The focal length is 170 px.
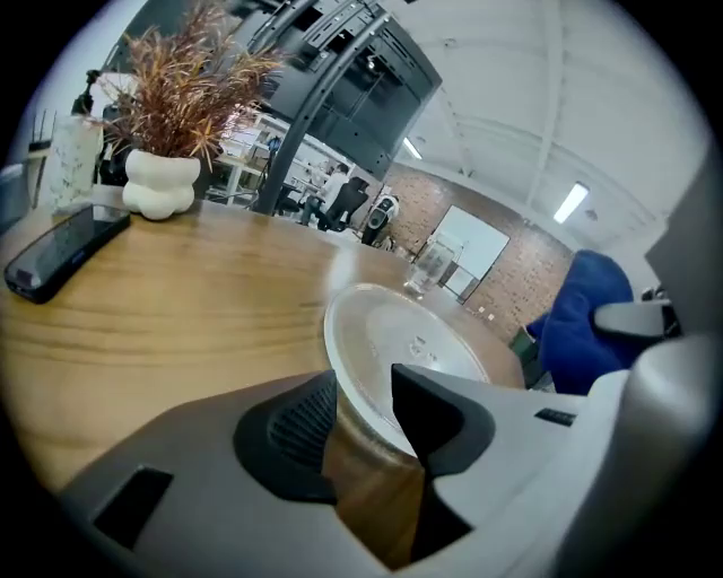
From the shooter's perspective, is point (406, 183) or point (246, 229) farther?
point (406, 183)

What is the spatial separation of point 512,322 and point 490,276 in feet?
3.274

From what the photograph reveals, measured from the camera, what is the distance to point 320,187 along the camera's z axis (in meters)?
2.458

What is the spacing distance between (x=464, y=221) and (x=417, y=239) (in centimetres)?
125.5

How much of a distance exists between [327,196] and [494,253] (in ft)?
9.062

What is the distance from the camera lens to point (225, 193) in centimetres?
154.4

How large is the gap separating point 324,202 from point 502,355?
8.253ft

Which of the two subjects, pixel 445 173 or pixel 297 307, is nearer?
pixel 297 307

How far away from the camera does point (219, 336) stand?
0.095m

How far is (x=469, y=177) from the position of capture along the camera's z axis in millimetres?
3087

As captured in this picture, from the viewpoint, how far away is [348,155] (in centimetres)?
53.4

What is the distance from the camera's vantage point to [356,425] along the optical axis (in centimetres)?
9.5

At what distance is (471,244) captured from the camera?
8.461ft

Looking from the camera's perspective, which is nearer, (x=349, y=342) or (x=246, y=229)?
(x=349, y=342)

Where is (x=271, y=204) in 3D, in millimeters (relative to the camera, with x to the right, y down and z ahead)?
(-271, -244, 439)

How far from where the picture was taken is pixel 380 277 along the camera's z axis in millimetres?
363

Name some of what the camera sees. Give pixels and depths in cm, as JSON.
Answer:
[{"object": "plate", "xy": [414, 339], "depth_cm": 20.9}]

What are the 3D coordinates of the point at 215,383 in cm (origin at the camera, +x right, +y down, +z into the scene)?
(-8.5, 5.5, 7.1)
